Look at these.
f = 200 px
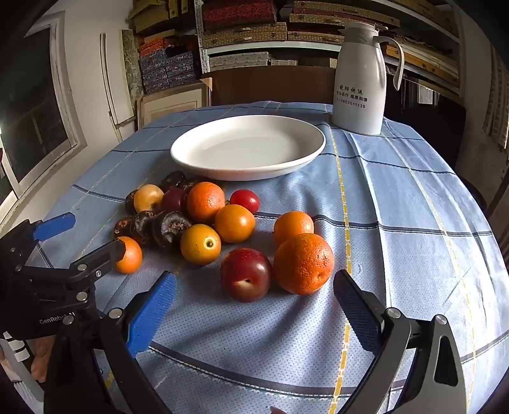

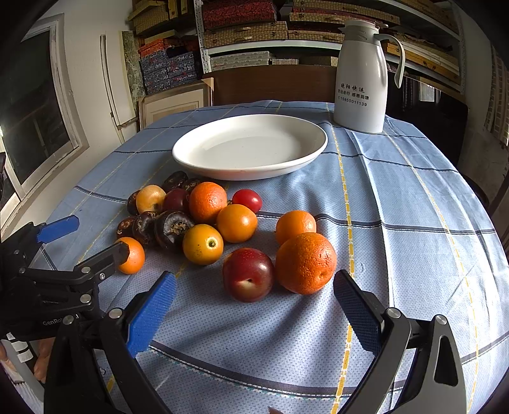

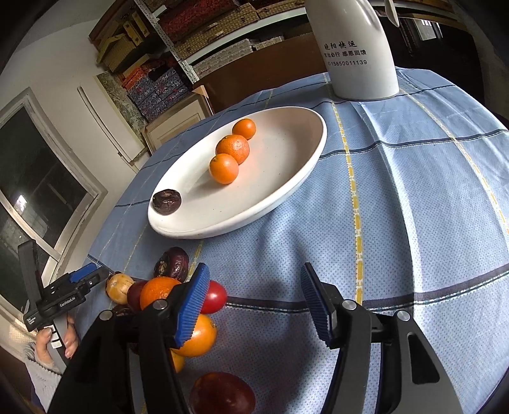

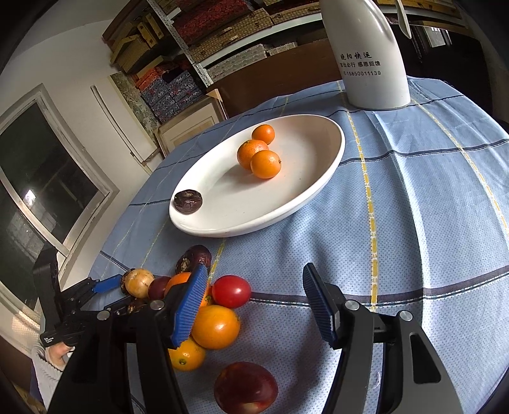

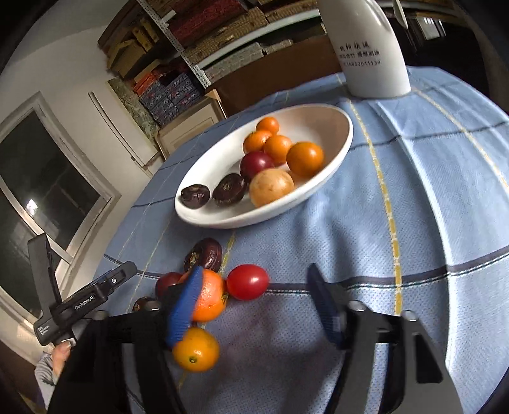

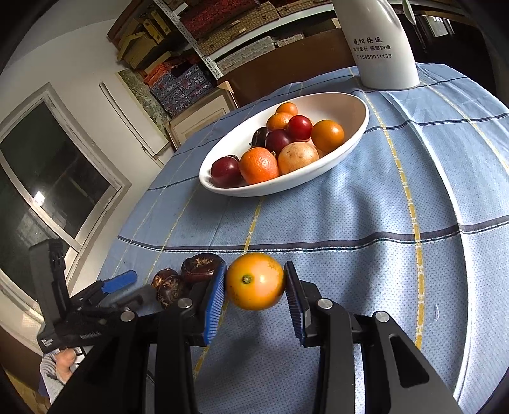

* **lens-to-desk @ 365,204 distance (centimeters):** 15.1
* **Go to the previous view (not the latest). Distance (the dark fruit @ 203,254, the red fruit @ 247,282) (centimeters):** 6.5
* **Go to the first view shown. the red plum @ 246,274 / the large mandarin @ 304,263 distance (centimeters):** 3.9
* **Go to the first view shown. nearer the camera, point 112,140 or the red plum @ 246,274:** red plum @ 246,274
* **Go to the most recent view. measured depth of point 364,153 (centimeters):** 19.0
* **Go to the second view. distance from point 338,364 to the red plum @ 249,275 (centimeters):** 9.4
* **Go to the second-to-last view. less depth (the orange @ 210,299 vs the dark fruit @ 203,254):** orange
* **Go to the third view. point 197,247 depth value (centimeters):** 20.6
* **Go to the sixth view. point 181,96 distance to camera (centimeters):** 125.5
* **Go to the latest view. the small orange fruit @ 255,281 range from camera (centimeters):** 9.7
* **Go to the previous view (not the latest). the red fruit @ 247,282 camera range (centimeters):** 13.8
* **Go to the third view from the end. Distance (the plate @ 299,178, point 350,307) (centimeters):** 17.4
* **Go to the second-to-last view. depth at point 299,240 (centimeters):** 16.5
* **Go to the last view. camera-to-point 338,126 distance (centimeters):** 18.5
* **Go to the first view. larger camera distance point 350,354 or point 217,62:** point 217,62
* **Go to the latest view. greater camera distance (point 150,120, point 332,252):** point 150,120
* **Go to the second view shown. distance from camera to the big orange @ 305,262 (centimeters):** 12.5
